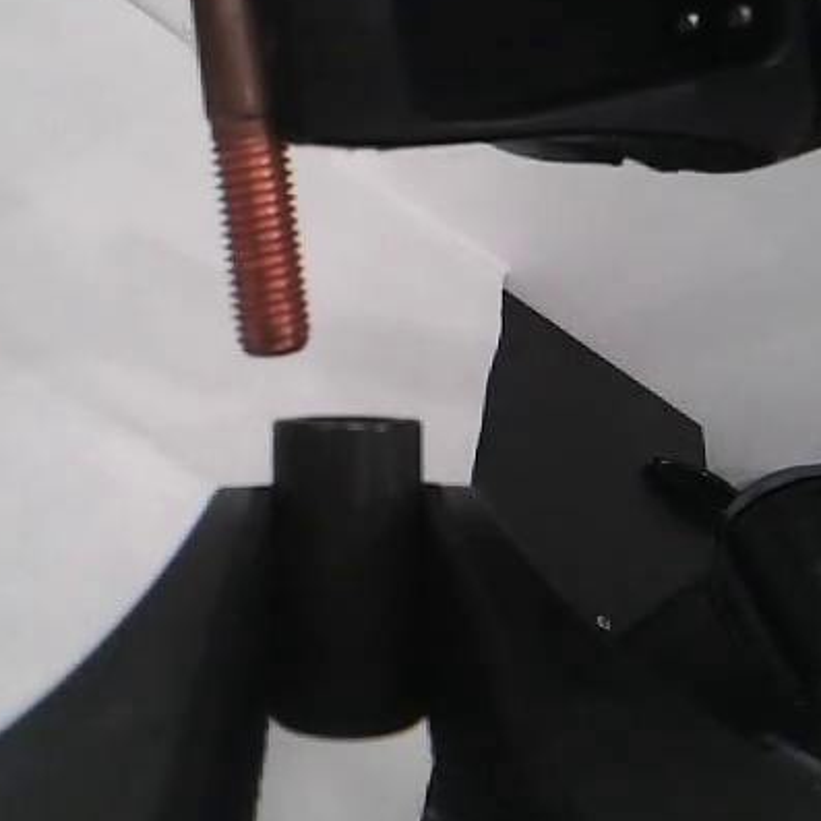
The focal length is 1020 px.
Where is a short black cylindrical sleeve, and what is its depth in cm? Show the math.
Location: (344, 540)
Edge pixels: (348, 418), (348, 737)
Size in the image = 737 − 418 = 319 px
True size ≈ 3.2 cm
Depth = focal length × true size ÷ size in the image = 1020 × 3.2 ÷ 319 = 10.2 cm
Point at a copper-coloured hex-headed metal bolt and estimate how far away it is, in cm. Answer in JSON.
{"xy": [249, 145], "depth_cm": 13.9}
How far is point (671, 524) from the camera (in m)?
0.649
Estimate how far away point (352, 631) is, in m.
0.107
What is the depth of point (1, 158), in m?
0.549
